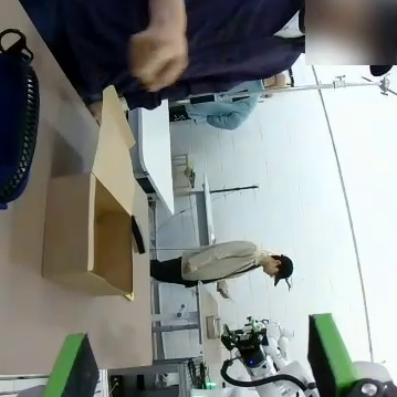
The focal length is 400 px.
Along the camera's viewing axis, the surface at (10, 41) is 0.6 m out.
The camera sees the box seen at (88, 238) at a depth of 0.7 m.
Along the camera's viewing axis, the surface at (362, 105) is 5.0 m out.
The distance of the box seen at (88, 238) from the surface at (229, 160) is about 4.5 m.
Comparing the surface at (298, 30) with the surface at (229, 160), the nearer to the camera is the surface at (298, 30).
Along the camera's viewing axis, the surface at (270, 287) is 4.5 m out.
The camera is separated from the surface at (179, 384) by 2.5 m.
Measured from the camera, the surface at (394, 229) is 4.4 m away.
